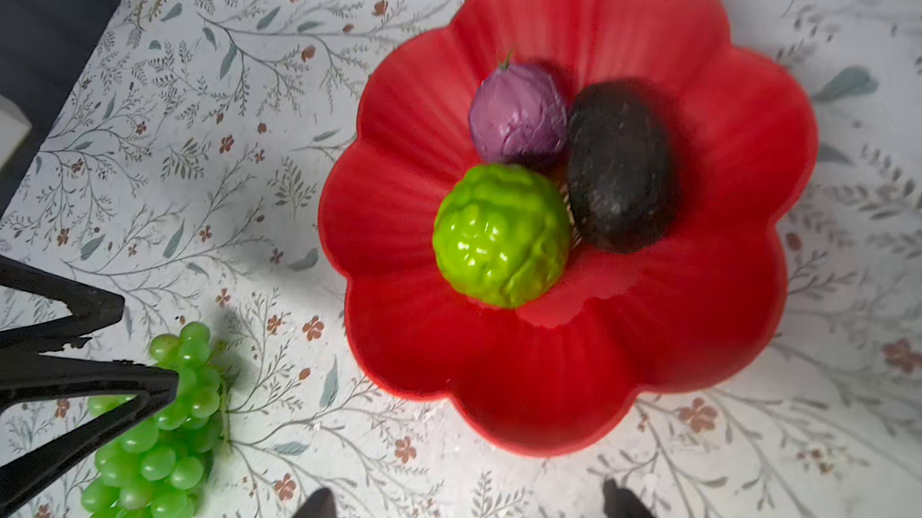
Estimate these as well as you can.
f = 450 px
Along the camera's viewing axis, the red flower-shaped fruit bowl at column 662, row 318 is 22 cm out.
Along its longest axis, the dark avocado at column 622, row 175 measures 8 cm.
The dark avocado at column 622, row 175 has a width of 5 cm.
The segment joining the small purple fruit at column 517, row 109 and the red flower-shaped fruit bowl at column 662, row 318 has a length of 13 cm.
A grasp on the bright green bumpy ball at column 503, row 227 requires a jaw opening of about 7 cm.
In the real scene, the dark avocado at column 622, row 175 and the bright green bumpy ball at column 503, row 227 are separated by 6 cm, point to point.
